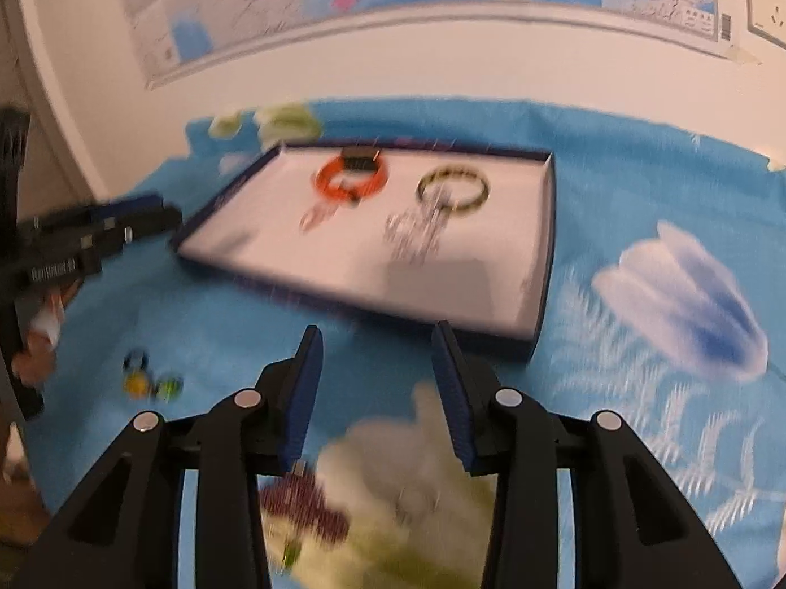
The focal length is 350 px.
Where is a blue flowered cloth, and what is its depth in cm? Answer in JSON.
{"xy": [640, 277], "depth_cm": 18.4}
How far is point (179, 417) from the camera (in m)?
0.177
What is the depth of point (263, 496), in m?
0.137
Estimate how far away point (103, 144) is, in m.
0.859
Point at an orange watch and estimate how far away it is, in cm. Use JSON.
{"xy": [354, 157], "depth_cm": 33.3}
